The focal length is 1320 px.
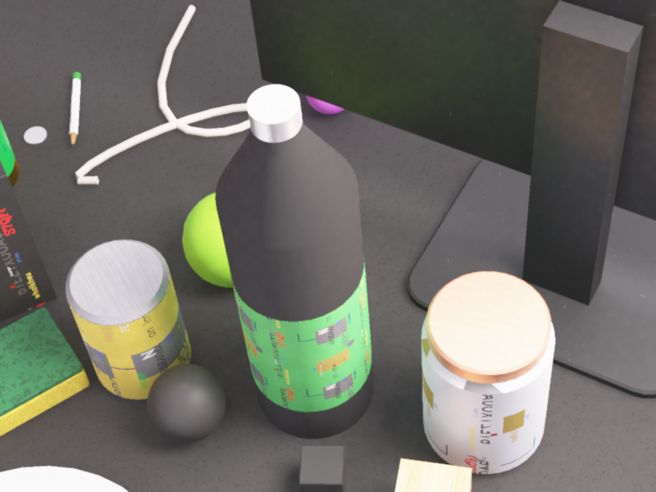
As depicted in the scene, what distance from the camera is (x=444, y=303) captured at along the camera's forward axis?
867mm

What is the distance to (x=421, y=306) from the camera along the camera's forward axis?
1.03 meters

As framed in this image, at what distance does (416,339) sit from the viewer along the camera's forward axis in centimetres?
101.4

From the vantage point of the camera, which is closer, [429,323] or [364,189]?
[429,323]

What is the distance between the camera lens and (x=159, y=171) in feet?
3.72

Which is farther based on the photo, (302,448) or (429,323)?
(302,448)

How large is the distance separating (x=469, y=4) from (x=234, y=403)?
1.127 ft

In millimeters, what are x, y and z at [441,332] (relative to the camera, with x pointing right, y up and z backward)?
(73, -56, -854)

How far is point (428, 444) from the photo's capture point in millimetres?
959

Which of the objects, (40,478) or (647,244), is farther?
(647,244)

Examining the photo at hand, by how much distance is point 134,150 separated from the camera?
1151 millimetres

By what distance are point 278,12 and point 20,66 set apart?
35.0cm

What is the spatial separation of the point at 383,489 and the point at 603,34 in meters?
0.35

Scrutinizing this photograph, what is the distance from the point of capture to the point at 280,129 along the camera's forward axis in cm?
74.3

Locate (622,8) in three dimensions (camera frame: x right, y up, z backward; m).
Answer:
(0.180, 0.145, -0.807)

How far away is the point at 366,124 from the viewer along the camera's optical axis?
1.15 meters

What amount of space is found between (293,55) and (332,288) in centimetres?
24.8

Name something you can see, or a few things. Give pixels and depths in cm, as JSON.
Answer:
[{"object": "bottle", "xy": [298, 270], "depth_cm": 80.1}]
